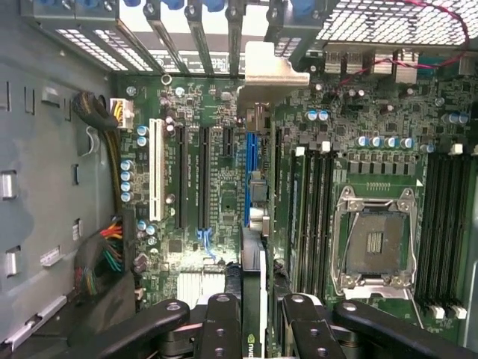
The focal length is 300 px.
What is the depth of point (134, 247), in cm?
25.7
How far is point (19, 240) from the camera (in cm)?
14.9
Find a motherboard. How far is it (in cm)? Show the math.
Location: (366, 164)
Opposite edges: (121, 195), (471, 208)
Apparent size = √((471 − 121)² + (208 − 195)²) = 350 px
True size ≈ 31.5 cm
Depth = focal length × true size ÷ apparent size = 300 × 31.5 ÷ 350 = 27.0 cm
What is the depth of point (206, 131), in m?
0.25
